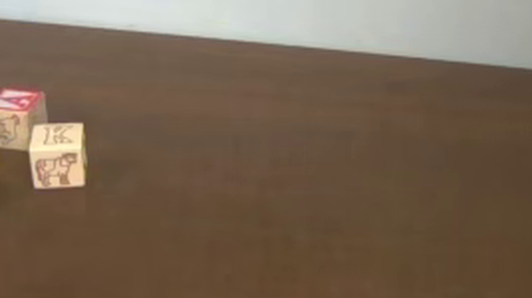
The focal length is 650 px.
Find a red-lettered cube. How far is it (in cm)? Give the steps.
Location: (16, 106)
Opposite edges: (15, 90), (15, 148)
Size in pixels = 148 - 90 = 58 px
True size ≈ 3.9 cm
Distance from the camera = focal length · true size / size in pixels = 650 · 3.9 / 58 = 43.7 cm
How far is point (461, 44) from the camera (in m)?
0.628
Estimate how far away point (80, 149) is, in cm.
39.4
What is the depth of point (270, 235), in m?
0.383
